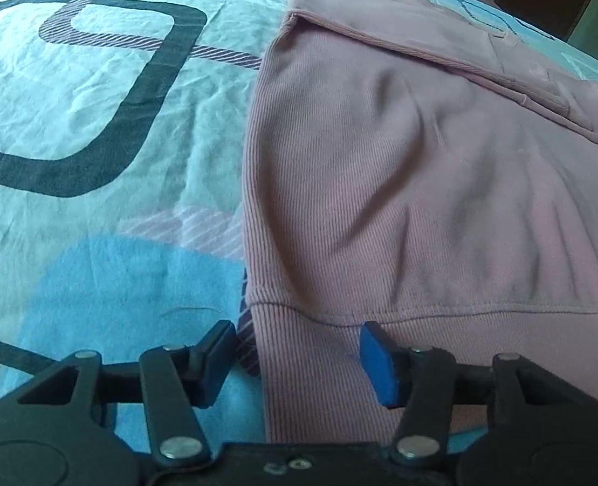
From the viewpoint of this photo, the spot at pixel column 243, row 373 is 14.3 cm away.
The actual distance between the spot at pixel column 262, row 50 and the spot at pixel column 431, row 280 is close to 22.4 cm.
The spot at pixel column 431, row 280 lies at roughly 18.6 cm from the camera.
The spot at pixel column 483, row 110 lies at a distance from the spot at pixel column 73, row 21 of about 37.3 cm.
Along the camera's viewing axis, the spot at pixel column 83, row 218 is 16.5 cm out.
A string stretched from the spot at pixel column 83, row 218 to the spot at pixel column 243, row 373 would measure 10.1 cm.
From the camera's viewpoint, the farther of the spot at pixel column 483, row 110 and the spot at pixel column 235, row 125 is the spot at pixel column 483, row 110.
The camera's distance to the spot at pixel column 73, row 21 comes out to 27.0 cm.
